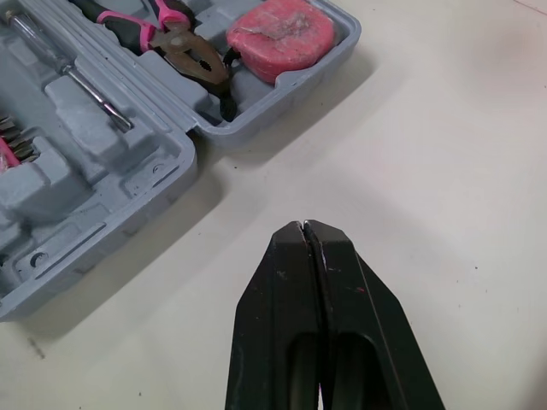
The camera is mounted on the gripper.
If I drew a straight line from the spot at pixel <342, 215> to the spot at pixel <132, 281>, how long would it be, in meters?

0.104

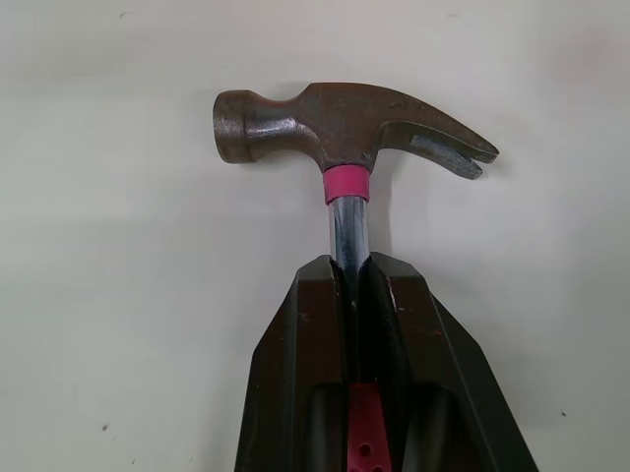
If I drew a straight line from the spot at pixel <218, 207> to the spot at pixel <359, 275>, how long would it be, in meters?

0.046

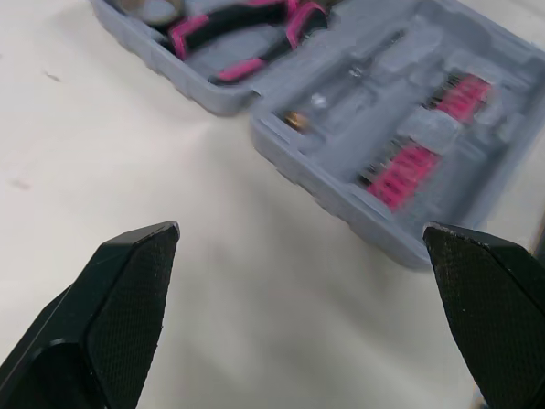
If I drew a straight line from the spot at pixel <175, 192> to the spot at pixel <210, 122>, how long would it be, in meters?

0.047

